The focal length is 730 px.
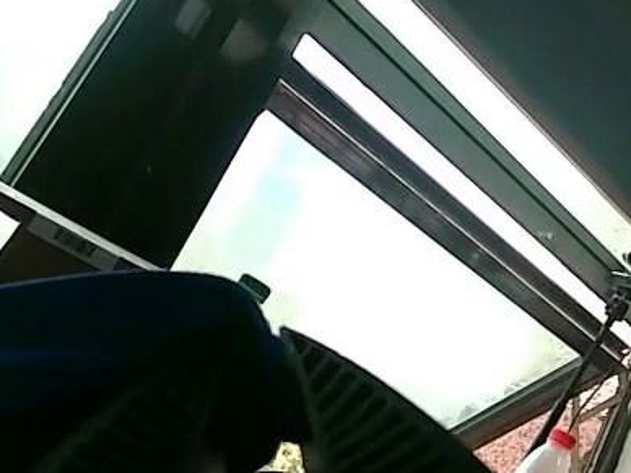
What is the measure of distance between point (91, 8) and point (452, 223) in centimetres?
52.8

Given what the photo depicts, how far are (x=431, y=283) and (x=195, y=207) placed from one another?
0.468 m

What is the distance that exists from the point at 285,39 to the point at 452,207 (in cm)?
37.0

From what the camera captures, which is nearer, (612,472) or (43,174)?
(43,174)

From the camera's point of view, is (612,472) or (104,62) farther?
(612,472)

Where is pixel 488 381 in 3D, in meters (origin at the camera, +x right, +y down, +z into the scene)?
(0.297, 0.248, 1.259)

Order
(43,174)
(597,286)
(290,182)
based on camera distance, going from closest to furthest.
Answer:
1. (43,174)
2. (290,182)
3. (597,286)

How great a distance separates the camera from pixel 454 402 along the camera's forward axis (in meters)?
1.275

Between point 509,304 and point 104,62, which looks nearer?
point 104,62

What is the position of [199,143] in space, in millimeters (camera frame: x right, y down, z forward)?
(-110, -88, 694)

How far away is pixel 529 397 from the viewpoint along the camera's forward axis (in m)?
1.276

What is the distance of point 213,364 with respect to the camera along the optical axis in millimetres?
122

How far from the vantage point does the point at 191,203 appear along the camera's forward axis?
0.705 m

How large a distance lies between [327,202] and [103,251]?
402 mm

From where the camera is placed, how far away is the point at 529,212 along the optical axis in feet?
3.286

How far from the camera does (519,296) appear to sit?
111.0 cm

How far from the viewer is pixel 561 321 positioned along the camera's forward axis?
3.834ft

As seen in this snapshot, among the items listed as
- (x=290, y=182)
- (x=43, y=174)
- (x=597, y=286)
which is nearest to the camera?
(x=43, y=174)

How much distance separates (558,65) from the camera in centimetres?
68.8

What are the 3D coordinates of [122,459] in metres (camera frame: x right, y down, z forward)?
(-0.025, 0.029, 0.098)

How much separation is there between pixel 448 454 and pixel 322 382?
0.084ft

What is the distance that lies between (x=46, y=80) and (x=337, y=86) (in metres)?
0.302

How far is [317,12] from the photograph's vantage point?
727 millimetres
